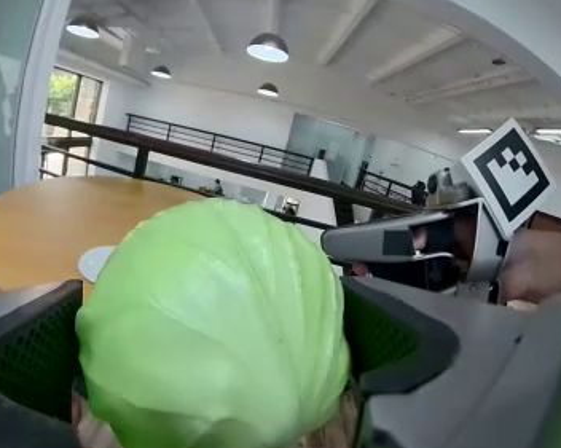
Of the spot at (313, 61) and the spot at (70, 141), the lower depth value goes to the spot at (70, 141).
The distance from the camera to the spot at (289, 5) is 3.4 metres.
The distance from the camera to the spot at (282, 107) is 6.6 metres.
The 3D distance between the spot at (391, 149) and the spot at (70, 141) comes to 9.6 metres.
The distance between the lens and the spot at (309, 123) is 7.0 metres.
